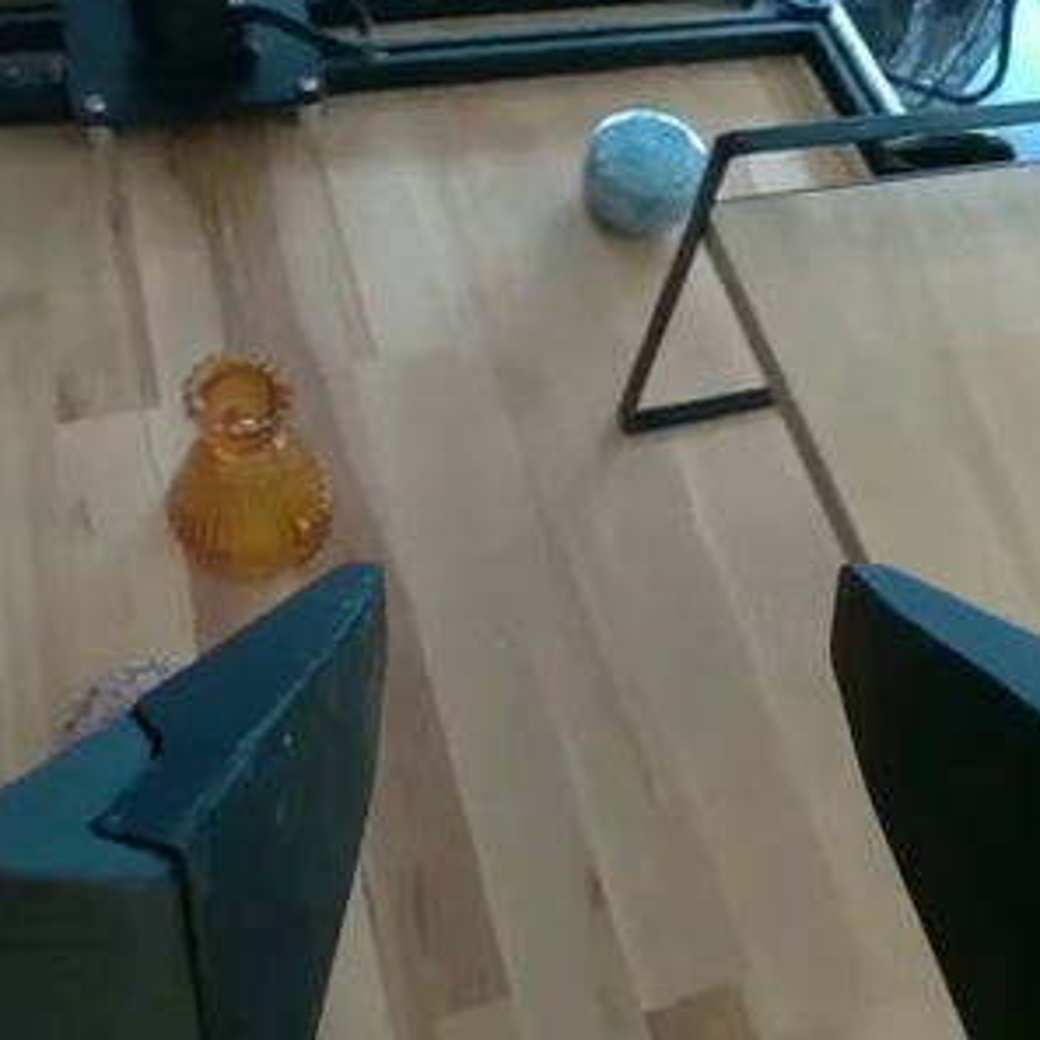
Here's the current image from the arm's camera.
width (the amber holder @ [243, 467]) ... 6.0 cm
